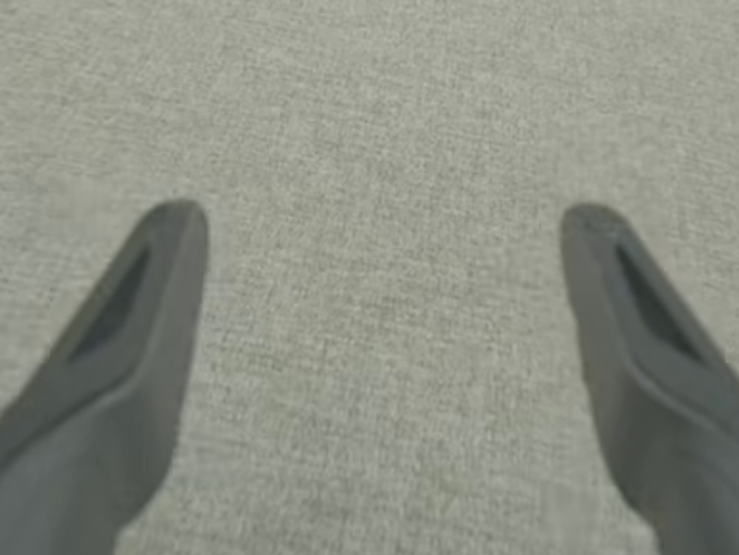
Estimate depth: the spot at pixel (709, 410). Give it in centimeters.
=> 7.6 cm.
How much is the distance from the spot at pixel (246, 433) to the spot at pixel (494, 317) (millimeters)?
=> 57 mm.
